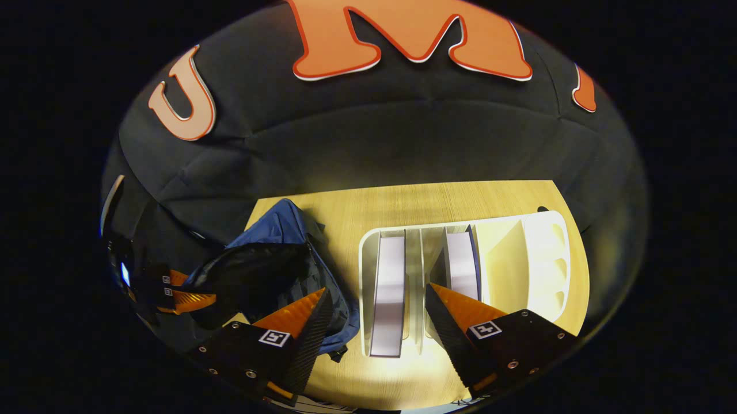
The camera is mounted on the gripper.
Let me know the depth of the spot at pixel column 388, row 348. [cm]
12.4 cm.
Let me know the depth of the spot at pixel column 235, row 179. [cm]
40.5 cm.
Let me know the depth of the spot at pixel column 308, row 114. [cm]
25.4 cm.
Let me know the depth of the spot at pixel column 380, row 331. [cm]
13.7 cm.
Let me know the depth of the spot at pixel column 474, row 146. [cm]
32.4 cm.
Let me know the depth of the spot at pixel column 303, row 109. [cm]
24.2 cm.
